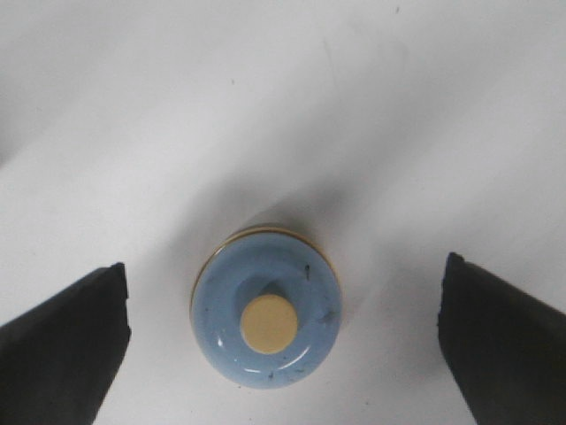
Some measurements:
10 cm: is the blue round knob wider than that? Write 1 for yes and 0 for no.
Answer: 0
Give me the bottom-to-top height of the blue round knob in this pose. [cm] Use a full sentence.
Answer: The blue round knob rises 4.2 cm from the table.
